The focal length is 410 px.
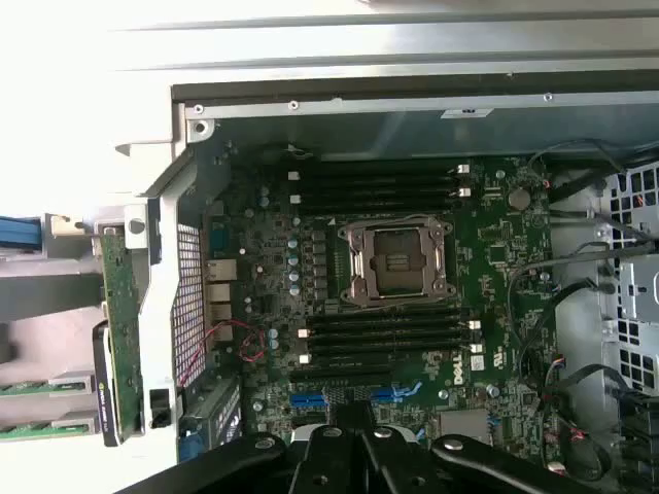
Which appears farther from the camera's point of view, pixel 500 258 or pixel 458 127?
pixel 500 258

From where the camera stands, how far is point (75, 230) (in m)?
0.252

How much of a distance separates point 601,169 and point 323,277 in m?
0.275

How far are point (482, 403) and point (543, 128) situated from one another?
0.237m

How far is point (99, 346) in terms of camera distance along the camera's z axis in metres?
0.291

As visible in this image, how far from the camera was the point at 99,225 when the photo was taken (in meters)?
0.327

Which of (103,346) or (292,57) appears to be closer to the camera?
(103,346)

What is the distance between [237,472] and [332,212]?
11.24 inches

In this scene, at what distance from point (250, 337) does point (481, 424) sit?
0.216 m

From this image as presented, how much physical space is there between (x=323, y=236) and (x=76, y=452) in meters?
0.300

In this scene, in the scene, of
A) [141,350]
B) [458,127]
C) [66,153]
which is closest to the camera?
[141,350]

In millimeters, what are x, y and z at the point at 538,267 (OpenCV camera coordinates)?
(187, 14, 360)

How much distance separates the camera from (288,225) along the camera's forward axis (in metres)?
0.359

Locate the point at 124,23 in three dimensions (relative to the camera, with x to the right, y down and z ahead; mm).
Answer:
(-195, -218, 382)

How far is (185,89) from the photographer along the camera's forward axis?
211mm

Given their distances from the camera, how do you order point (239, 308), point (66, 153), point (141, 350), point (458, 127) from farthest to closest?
1. point (66, 153)
2. point (239, 308)
3. point (458, 127)
4. point (141, 350)

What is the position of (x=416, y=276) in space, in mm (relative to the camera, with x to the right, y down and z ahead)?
(78, 22, 359)

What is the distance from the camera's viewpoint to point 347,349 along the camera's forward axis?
0.355 m

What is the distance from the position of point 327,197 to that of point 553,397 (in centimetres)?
27.0

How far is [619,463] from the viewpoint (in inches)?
14.22

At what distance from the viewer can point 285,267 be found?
0.359 meters

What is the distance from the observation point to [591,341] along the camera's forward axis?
37.8cm

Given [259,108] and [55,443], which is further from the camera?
[55,443]
